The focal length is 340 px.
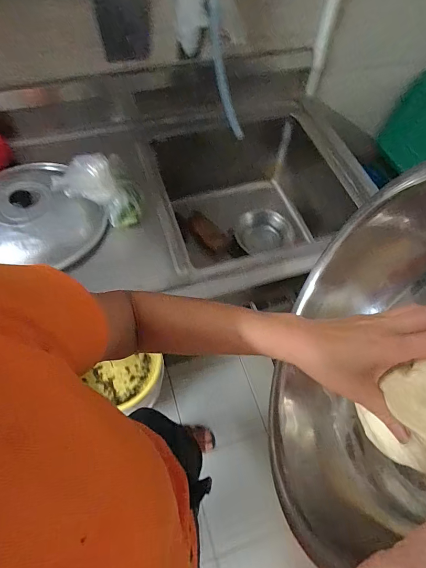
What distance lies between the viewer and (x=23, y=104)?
3.048ft

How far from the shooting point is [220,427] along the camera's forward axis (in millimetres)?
1397

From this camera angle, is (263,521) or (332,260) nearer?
(332,260)

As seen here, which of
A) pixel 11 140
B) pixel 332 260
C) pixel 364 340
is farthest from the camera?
pixel 11 140

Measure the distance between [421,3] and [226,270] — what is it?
42.60 inches

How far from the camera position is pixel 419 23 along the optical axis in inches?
42.75

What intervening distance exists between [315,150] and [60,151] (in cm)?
85.1

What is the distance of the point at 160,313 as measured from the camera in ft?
1.227

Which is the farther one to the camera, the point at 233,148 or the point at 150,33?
the point at 233,148

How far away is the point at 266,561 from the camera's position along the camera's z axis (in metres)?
1.118

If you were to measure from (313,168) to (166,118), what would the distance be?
0.562 meters

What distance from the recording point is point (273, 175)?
133.0 cm

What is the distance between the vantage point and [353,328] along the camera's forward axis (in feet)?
1.010

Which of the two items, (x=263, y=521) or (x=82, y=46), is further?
(x=263, y=521)

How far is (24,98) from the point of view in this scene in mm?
918

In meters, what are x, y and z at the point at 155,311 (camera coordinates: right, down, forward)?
(-0.063, 0.030, 0.374)

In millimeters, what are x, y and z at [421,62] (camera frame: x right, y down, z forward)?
(712, -755, 1161)

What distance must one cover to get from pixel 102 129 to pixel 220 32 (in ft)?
1.374

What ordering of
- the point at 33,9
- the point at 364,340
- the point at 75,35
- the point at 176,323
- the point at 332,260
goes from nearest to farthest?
the point at 364,340 < the point at 176,323 < the point at 332,260 < the point at 33,9 < the point at 75,35

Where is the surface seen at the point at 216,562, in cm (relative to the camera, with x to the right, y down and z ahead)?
(1.3, 93.1, 113.7)

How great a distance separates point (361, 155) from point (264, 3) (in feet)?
2.328

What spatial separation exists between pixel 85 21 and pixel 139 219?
0.499 meters

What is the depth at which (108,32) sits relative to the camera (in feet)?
2.836
